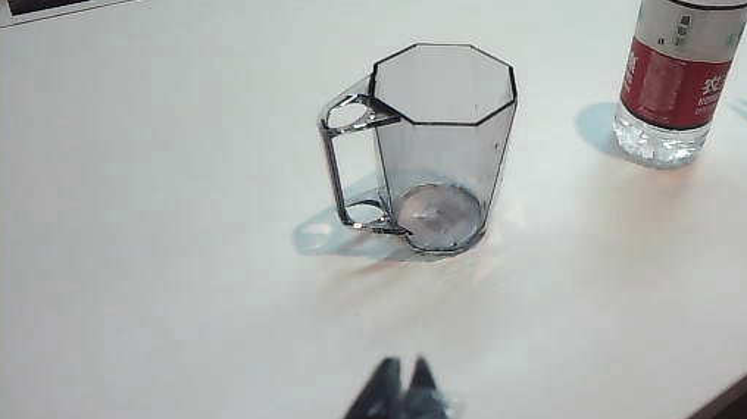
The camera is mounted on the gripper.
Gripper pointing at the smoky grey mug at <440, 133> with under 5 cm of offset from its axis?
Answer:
No.
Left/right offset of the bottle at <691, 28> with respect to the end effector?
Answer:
Right by 13.9 cm.
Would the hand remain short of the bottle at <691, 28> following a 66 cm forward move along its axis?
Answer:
No.
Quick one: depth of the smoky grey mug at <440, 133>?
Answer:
33.2 cm.
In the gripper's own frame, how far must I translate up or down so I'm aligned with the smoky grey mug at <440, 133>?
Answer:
Down by 8.8 cm.
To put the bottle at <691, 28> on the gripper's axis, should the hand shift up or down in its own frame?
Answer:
Down.
